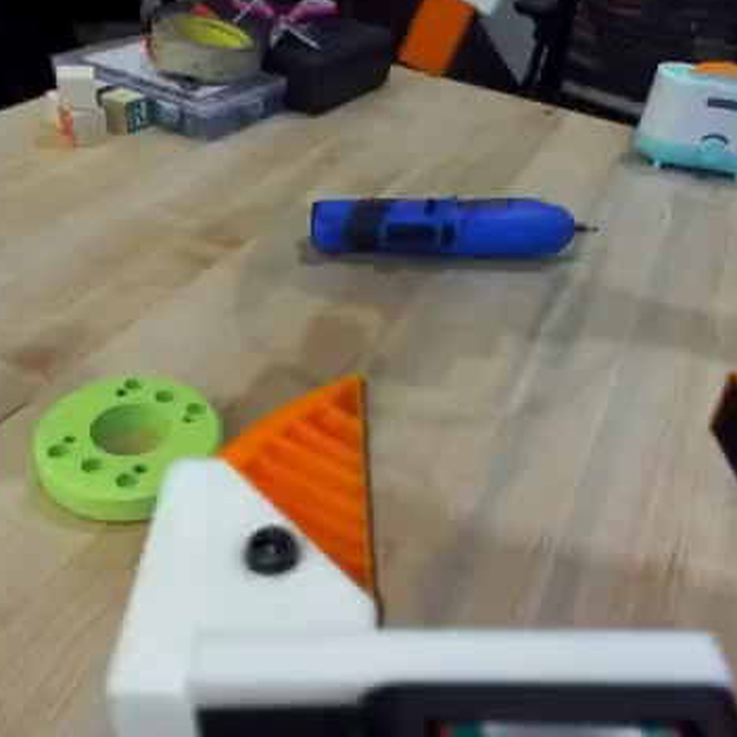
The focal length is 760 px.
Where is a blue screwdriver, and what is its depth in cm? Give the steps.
Location: (506, 228)
Endpoints: (453, 199), (453, 255)
Size in pixels = 255 − 199 = 56 px
True size ≈ 4.1 cm
Depth = focal length × true size / size in pixels = 760 × 4.1 / 56 = 55.6 cm
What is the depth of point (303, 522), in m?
0.150
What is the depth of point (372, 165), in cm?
70.8
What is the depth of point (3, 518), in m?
0.344
